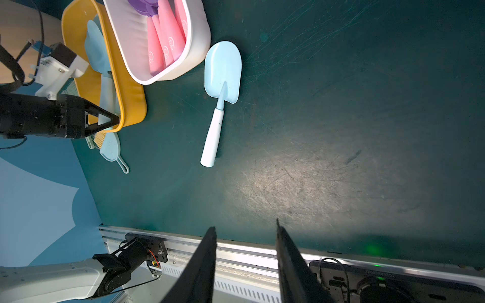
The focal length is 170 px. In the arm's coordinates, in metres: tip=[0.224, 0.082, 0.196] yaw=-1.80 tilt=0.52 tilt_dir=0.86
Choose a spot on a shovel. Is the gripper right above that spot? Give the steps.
Shovel: at (223, 66)
Going straight down, the gripper lands at: (299, 153)
Offset right in the picture: about -0.126 m
Offset up in the picture: about 0.123 m
Picture right, in the arm's axes = (cos(yaw), sin(yaw)) = (cos(-1.80), sin(-1.80)) = (-0.227, -0.974)
Picture up, in the arm's axes = (-sin(yaw), cos(yaw)) = (0.974, -0.227)
Move = offset right * picture right + offset up * picture up = -0.126 * (-0.227, -0.974) + 0.123 * (0.974, -0.227) = (0.148, 0.095) m
Goal = tip + move = (0.224, 0.082) + (0.148, 0.095) = (0.372, 0.177) m
Distance to move = sqrt(0.148^2 + 0.095^2) = 0.176 m
Lined up (within 0.02 m)? 0.176 >= 0.02, so no
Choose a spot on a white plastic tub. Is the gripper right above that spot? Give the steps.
White plastic tub: at (128, 22)
Going straight down, the gripper lands at: (299, 153)
Offset right in the picture: about -0.320 m
Offset up in the picture: about 0.206 m
Picture right, in the arm's axes = (cos(yaw), sin(yaw)) = (cos(-1.80), sin(-1.80)) = (-0.227, -0.974)
Picture up, in the arm's axes = (-sin(yaw), cos(yaw)) = (0.974, -0.227)
Move = offset right * picture right + offset up * picture up = -0.320 * (-0.227, -0.974) + 0.206 * (0.974, -0.227) = (0.273, 0.265) m
Goal = tip + move = (0.224, 0.082) + (0.273, 0.265) = (0.497, 0.347) m
Distance to move = sqrt(0.273^2 + 0.265^2) = 0.380 m
Lined up (within 0.02 m)? 0.380 >= 0.02, so no
